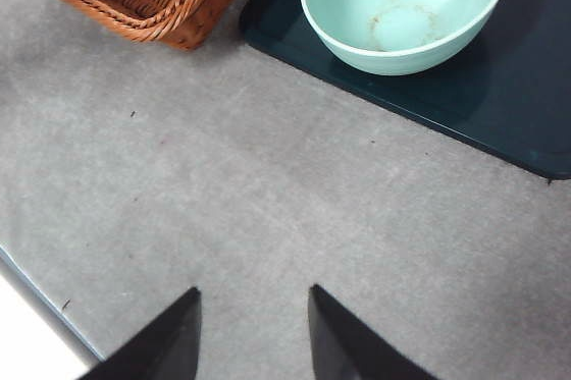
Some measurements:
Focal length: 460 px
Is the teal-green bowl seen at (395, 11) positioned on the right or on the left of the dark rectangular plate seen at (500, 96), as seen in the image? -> left
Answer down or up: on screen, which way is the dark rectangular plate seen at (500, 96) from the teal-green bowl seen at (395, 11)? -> down
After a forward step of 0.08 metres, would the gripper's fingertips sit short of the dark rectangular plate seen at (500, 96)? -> yes
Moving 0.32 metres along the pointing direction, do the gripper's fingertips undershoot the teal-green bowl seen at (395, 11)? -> no
